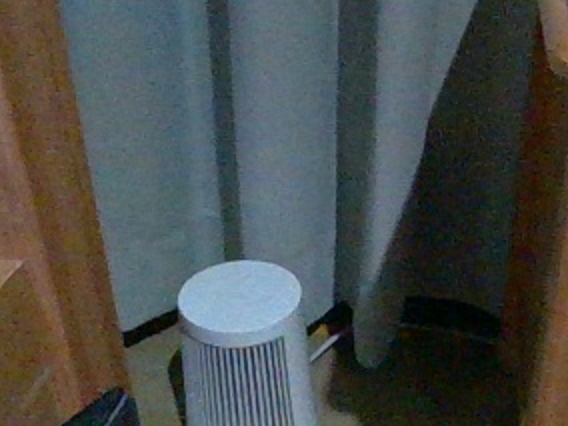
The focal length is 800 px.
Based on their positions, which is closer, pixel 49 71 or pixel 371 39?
pixel 49 71

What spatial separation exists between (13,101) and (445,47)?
0.48 m

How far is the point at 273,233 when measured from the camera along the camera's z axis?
83.3cm

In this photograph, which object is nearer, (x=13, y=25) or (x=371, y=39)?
(x=13, y=25)

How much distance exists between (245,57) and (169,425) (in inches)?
15.45

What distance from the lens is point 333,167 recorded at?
82.2 centimetres

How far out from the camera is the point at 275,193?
81.1cm

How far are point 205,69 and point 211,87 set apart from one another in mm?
20

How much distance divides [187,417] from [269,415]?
14.9cm

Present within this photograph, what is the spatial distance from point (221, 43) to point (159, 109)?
9.1 centimetres

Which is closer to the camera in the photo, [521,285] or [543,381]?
[543,381]

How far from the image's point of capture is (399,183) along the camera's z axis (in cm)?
76.3

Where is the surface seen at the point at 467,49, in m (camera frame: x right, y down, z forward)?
(0.169, -0.151, 0.727)

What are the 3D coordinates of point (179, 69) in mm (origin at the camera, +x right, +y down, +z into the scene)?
(-101, -141, 814)

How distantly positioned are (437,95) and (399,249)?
0.520 ft

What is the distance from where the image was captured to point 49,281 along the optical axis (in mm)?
390

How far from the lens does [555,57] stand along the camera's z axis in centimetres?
33.3

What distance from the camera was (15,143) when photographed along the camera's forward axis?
351 millimetres

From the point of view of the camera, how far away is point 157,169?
2.796ft

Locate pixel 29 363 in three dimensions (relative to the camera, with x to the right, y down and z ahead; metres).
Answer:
(-0.120, 0.072, 0.392)

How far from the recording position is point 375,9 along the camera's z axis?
2.313 ft
